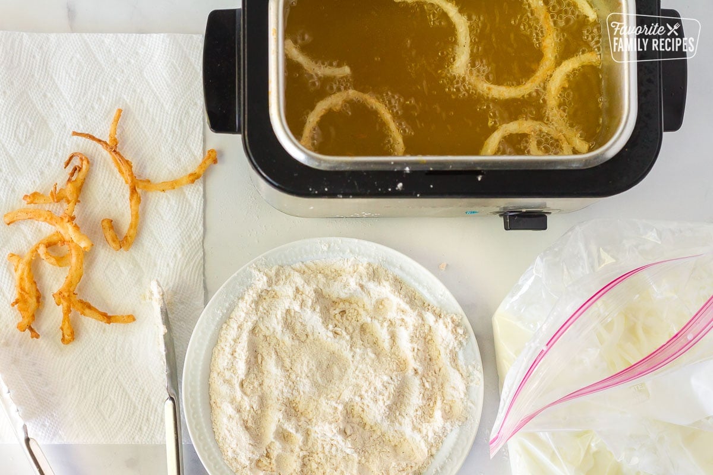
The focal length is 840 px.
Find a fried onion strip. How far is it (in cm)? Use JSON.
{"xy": [136, 184], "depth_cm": 61.9}
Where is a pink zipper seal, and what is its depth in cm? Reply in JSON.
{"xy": [609, 380], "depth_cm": 54.2}
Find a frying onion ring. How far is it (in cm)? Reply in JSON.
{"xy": [337, 106], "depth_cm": 54.6}
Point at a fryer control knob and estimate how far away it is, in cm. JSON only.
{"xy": [524, 221], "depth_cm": 59.9}
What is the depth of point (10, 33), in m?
0.64
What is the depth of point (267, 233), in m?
0.65
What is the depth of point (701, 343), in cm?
55.1
